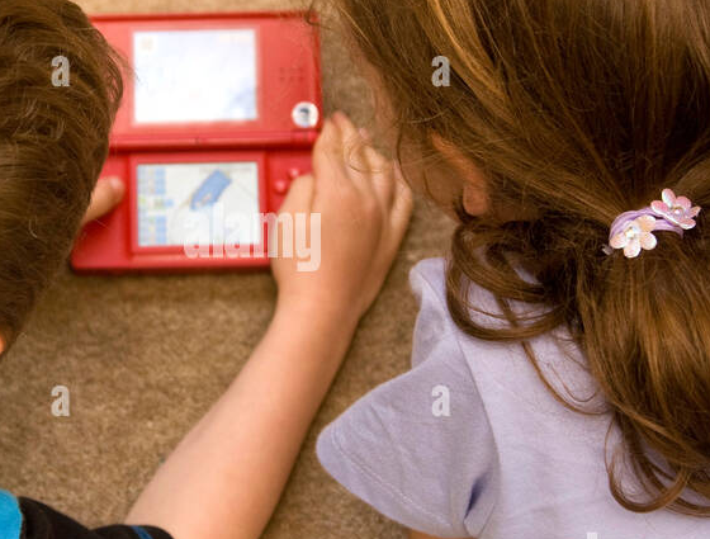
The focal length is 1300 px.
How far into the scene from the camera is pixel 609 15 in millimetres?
547

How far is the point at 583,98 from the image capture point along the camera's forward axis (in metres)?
0.56

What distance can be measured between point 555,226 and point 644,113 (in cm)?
7

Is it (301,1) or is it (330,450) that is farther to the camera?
(301,1)

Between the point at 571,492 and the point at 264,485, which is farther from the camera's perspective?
the point at 264,485

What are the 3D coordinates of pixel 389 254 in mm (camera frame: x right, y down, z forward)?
(22, -10, 864)

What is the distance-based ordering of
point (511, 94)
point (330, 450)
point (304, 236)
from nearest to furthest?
point (511, 94) < point (330, 450) < point (304, 236)

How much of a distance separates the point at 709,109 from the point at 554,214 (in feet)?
0.26

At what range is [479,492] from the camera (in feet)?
2.14

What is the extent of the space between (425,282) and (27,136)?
8.4 inches

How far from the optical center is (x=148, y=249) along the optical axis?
0.84 metres

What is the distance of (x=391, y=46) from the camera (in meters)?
0.60

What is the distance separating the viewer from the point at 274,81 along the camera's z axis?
0.85 metres

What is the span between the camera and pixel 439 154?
2.00 feet

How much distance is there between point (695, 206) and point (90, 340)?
0.43m

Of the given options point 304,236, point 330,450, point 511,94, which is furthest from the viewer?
point 304,236

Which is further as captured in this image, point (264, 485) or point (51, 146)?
point (264, 485)

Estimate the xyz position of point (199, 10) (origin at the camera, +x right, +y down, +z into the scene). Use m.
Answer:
(-0.11, -0.18, 0.90)

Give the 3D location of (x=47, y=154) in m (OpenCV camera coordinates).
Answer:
(-0.14, -0.05, 0.59)

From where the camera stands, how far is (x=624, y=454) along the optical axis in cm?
60

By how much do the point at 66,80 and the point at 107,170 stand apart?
0.23m

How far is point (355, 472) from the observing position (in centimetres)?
69

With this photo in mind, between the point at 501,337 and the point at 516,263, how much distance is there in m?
0.04
